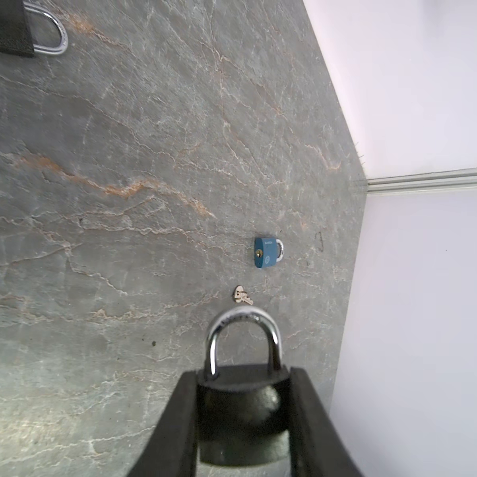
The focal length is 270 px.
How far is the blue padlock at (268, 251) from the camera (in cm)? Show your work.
Actual size ≈ 3.8 cm
Edges: (268, 237), (268, 267)
Size in pixels = 267 - 237 = 30 px
Distance = focal length × actual size / size in pixels = 270 × 3.8 / 30 = 34.2 cm
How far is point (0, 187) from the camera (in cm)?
16.2
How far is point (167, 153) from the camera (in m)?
0.25
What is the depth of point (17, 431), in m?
0.17
